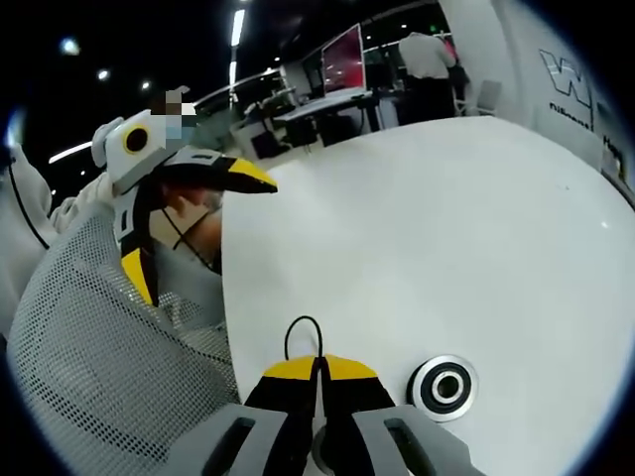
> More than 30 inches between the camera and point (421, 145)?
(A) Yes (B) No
(B) No
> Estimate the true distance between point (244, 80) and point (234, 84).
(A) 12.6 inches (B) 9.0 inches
(B) 9.0 inches
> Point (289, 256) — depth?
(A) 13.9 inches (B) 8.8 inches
(B) 8.8 inches
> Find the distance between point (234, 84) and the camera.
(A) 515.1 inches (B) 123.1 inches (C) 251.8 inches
(B) 123.1 inches
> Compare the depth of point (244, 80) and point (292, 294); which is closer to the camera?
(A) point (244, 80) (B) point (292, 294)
(B) point (292, 294)
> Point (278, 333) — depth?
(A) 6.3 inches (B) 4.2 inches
(A) 6.3 inches
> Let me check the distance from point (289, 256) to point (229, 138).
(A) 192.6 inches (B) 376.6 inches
(A) 192.6 inches
